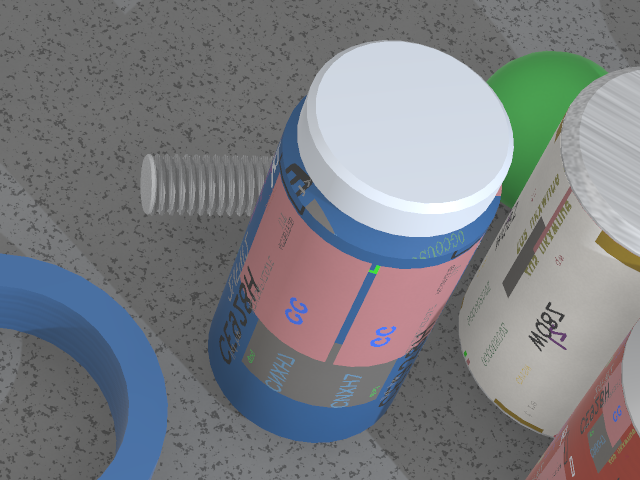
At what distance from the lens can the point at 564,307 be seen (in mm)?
604

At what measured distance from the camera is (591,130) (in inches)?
23.11

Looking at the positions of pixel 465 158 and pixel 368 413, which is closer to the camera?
pixel 465 158

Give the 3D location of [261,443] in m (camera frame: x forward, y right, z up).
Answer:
(0.631, -0.018, -0.063)

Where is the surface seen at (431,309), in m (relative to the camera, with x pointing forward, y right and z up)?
(0.578, 0.032, -0.020)

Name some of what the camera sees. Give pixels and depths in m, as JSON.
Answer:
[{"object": "jar", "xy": [358, 238], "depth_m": 0.542}]

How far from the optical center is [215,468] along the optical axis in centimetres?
62.3

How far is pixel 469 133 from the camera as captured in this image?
0.547 meters

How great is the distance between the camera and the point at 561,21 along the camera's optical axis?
2.498 ft

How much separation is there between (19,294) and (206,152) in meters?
0.100

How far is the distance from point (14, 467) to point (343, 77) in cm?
15.9

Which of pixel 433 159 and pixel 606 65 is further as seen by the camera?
pixel 606 65

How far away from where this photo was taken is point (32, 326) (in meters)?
0.629

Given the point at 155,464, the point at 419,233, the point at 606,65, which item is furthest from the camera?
the point at 606,65

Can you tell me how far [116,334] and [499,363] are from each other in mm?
122

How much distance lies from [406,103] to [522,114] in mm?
126

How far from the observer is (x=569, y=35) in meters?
0.758

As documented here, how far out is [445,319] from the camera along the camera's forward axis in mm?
674
